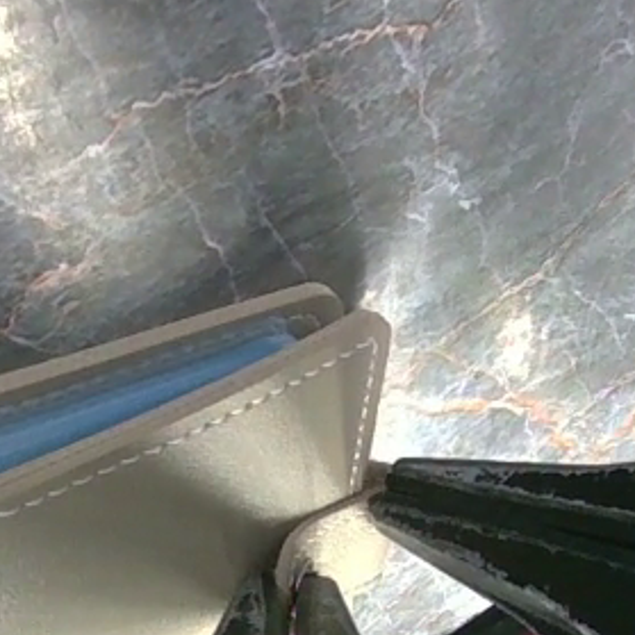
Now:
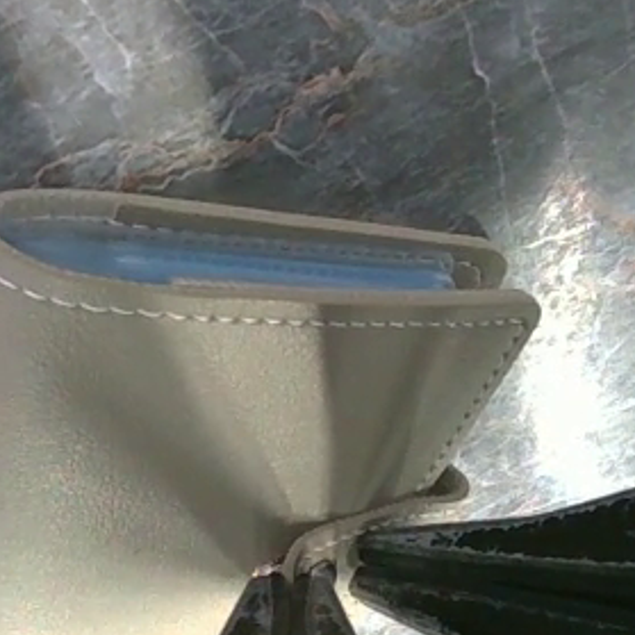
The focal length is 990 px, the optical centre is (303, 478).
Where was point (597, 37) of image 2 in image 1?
[321, 198]
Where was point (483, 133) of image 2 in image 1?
[224, 295]
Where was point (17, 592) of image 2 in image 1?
out of view
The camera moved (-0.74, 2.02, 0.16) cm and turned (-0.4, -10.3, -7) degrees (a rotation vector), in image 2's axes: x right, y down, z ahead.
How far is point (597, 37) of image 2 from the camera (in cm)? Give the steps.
Match in image 1: (321, 198)
Lens distortion: small
Without the rotation = (321, 198) rotated by (0.4, 10.3, 7) degrees = (537, 199)
Disparity in y = 199 - 37 = 162 px
Pixels from centre = 199 - 478 = -279 px
Depth = (focal length × move down - pixels from centre × move ahead) / disparity = (990 × 2.02 - (-279) × 0.16) / 162 = (1999.8 - (-44.64)) / 162 = 2044.44 / 162 = 12.6 cm
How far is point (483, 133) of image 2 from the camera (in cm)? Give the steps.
Match in image 1: (224, 295)
Lens distortion: small
Without the rotation = (224, 295) rotated by (0.4, 10.3, 7) degrees = (426, 290)
Disparity in y = 290 - 133 = 157 px
Pixels from centre = 290 - 478 = -188 px
Depth = (focal length × move down - pixels from centre × move ahead) / disparity = (990 × 2.02 - (-188) × 0.16) / 157 = (1999.8 - (-30.08)) / 157 = 2029.88 / 157 = 12.9 cm
